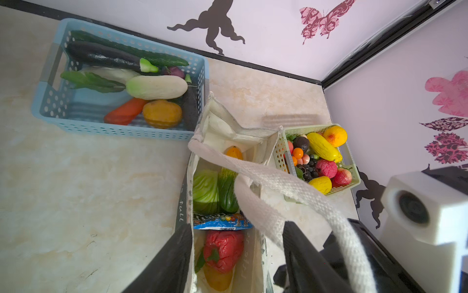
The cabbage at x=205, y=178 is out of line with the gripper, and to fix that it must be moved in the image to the right.
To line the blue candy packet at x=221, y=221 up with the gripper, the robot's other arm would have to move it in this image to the right.
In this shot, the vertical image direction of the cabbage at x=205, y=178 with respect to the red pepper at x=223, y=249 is up.
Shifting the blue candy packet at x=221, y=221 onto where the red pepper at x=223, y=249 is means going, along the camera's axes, 0.004 metres to the right, 0.041 metres down and 0.014 metres back.
